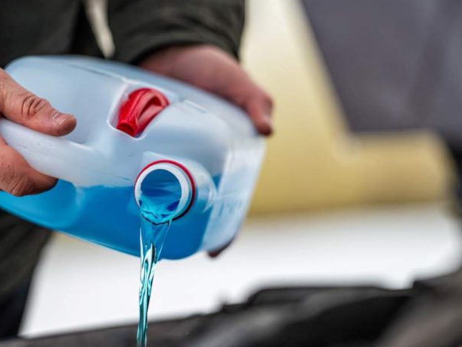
<question>For this image, determine the depth of the plastic jug. Answer in a sentence.</question>
<answer>It's roughly 819mm from the lens.</answer>
